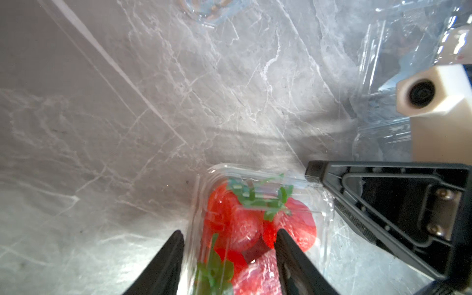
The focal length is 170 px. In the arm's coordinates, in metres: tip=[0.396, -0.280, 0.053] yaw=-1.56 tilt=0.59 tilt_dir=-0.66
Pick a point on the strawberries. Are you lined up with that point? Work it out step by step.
Strawberries: pixel (240, 229)
Going straight down, the gripper lands at: (232, 238)
Gap right in the image ≈ 0.002 m
Gap up in the image ≈ 0.008 m
Image right, in the arm's axes = (cos(yaw), sin(yaw)) = (cos(-1.56), sin(-1.56)) = (0.011, -1.000)
Image up, in the arm's axes = (-sin(yaw), cos(yaw)) = (1.000, 0.011)
Move = gap right · image right + gap up · image up = 0.002 · (0.011, -1.000) + 0.008 · (1.000, 0.011) = (0.008, -0.002) m
Target = tip + move = (0.396, -0.280) + (0.008, -0.002) = (0.404, -0.282) m
Length of the move = √(0.008² + (-0.002)²) = 0.008 m
Lined up (within 0.02 m)? 0.008 < 0.02, so yes
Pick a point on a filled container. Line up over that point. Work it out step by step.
Filled container: pixel (255, 169)
Going straight down, the gripper lands at: (232, 238)
Gap right in the image ≈ 0.036 m
Gap up in the image ≈ 0.030 m
Image right, in the arm's axes = (cos(yaw), sin(yaw)) = (cos(-1.56), sin(-1.56)) = (0.011, -1.000)
Image up, in the arm's axes = (-sin(yaw), cos(yaw)) = (1.000, 0.011)
Move = gap right · image right + gap up · image up = 0.036 · (0.011, -1.000) + 0.030 · (1.000, 0.011) = (0.030, -0.036) m
Target = tip + move = (0.396, -0.280) + (0.030, -0.036) = (0.426, -0.316) m
Length of the move = √(0.030² + (-0.036)²) = 0.047 m
Lined up to begin with (within 0.02 m)? 0.047 ≥ 0.02, so no
